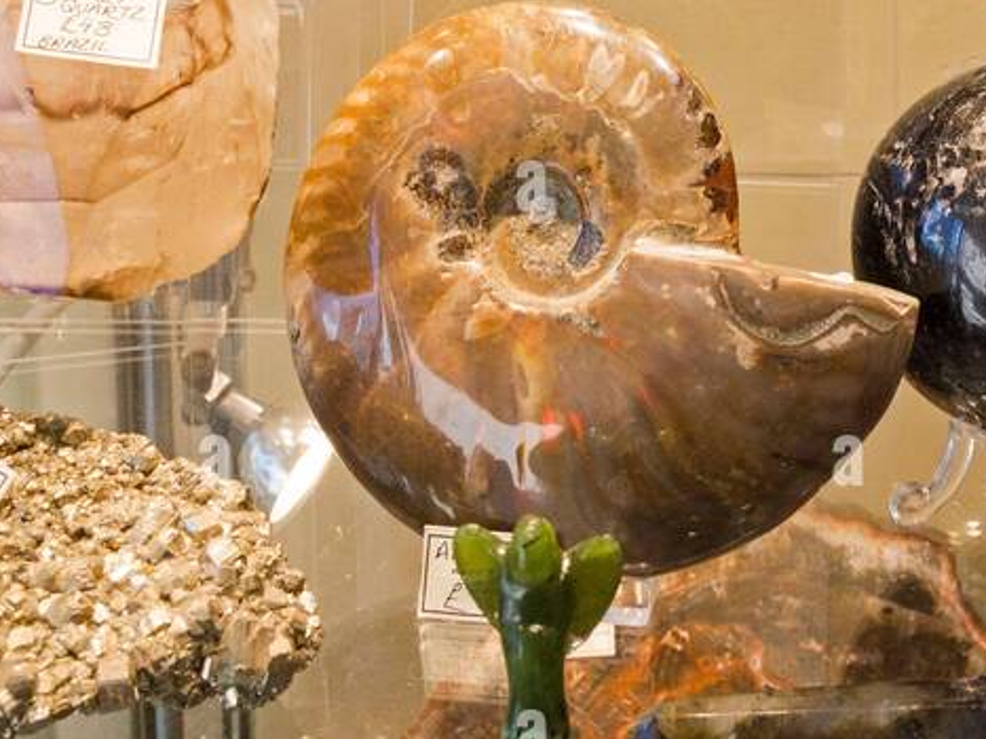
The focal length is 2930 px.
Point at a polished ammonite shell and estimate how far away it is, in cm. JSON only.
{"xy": [569, 298], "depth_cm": 61.7}
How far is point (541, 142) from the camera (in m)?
0.636
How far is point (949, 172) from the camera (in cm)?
64.8
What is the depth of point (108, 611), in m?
0.618
